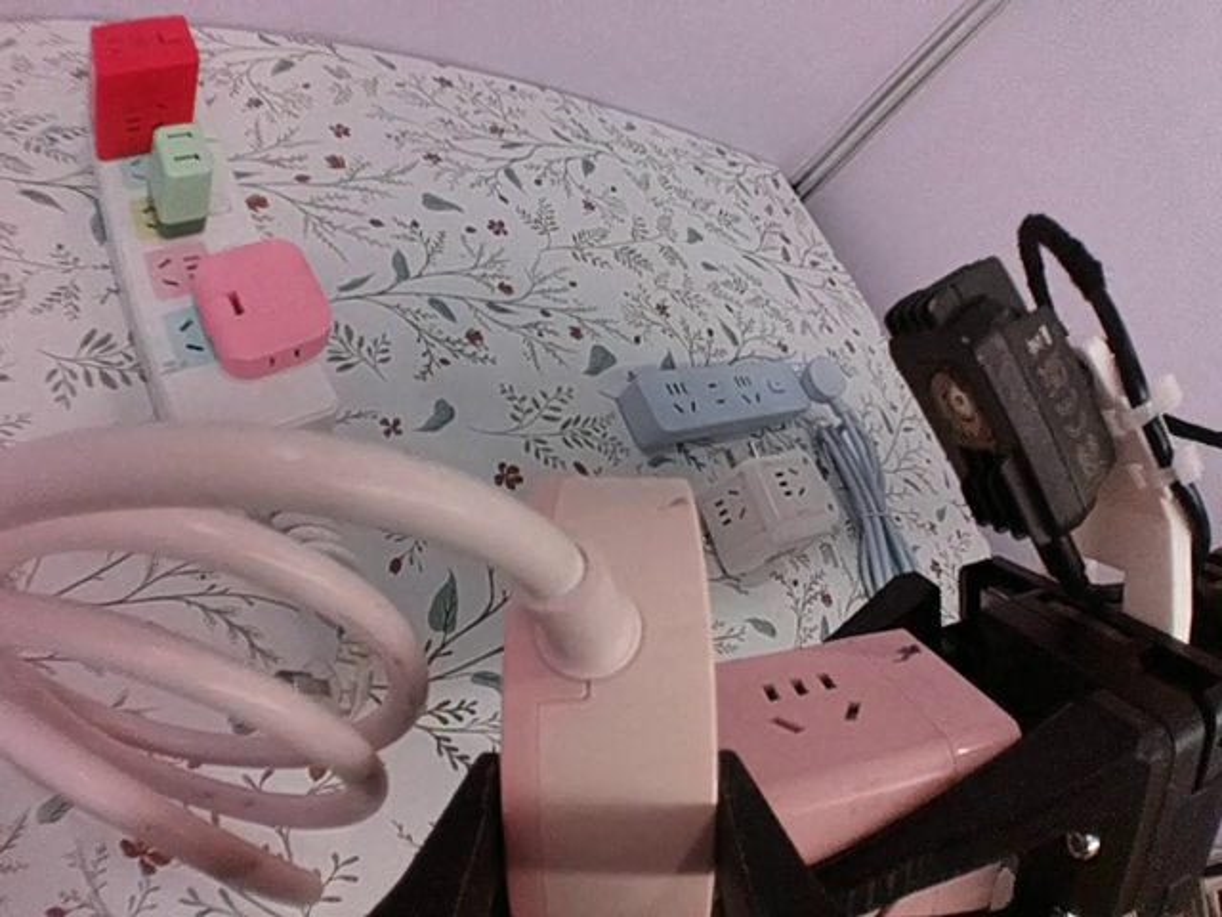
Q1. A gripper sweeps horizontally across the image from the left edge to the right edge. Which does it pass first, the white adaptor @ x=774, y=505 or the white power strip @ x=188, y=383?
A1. the white power strip

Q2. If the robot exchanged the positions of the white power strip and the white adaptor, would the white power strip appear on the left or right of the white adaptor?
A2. right

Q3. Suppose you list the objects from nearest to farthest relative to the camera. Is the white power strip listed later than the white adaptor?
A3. no

